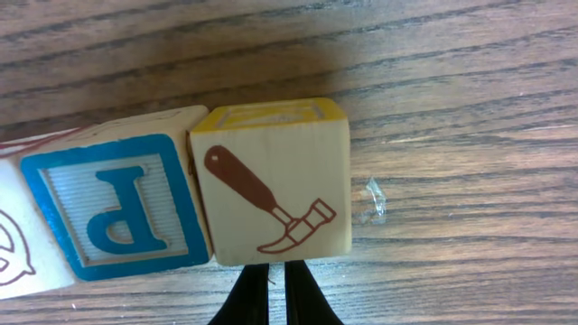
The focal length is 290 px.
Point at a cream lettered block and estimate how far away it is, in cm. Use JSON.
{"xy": [272, 145], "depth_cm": 5.4}
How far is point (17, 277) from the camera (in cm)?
6.2
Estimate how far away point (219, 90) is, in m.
0.08
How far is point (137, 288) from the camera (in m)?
0.10
